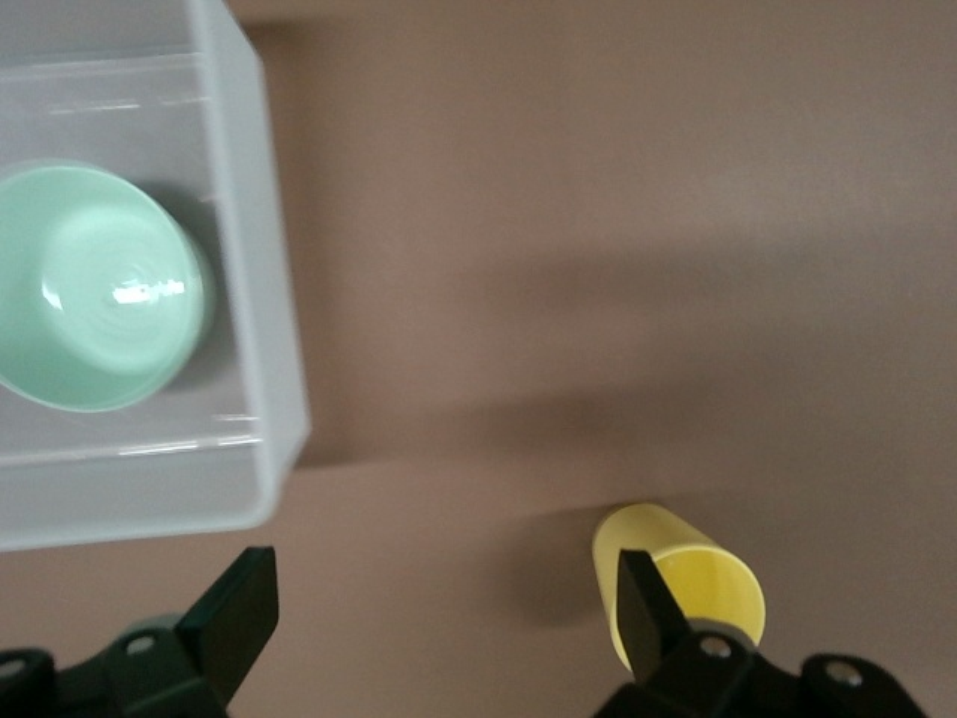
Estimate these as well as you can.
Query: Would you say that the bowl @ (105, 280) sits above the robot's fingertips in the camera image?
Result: Yes.
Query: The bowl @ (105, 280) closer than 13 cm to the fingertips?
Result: No
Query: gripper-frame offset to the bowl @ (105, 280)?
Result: You'd move 20.4 cm to the left, 9.6 cm up and 16.9 cm forward.
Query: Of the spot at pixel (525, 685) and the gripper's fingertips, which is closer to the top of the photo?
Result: The gripper's fingertips are closer to the top edge than the spot at pixel (525, 685).
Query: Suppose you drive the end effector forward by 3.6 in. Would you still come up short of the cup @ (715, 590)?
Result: Yes
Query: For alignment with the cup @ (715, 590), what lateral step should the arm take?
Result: Looks like 13.8 cm to the right.
